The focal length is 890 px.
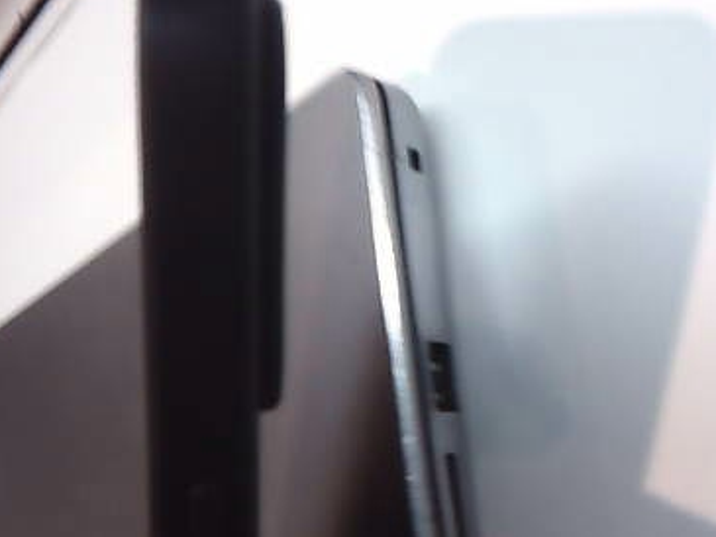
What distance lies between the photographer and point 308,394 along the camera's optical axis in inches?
7.45

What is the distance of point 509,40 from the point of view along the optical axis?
0.18m

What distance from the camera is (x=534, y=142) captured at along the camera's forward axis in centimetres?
17.4

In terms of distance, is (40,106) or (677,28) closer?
(677,28)

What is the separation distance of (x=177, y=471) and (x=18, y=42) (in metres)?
0.42

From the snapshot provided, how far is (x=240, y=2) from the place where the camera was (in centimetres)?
6.1

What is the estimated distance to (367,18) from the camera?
219mm

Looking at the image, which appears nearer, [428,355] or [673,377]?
[673,377]

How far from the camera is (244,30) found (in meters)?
0.06

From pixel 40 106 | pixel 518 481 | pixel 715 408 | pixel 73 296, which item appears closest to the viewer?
pixel 715 408

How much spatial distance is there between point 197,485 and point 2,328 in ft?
1.01

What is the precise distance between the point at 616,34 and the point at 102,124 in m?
0.23

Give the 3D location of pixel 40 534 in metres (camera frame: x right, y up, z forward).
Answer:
(-0.109, -0.092, 0.298)

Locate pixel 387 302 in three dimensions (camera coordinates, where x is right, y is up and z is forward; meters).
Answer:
(0.006, -0.007, 0.173)

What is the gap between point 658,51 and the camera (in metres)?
0.16

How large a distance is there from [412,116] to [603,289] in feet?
0.18

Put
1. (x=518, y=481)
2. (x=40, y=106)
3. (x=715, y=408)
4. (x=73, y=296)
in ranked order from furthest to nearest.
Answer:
1. (x=40, y=106)
2. (x=73, y=296)
3. (x=518, y=481)
4. (x=715, y=408)

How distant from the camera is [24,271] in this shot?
1.309 feet

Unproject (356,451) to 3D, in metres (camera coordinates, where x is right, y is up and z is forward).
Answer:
(0.000, -0.036, 0.175)

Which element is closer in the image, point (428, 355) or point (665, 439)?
point (665, 439)

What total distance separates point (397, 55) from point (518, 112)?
4.2 centimetres

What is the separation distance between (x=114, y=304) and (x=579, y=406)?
159mm

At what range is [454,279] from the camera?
184 millimetres
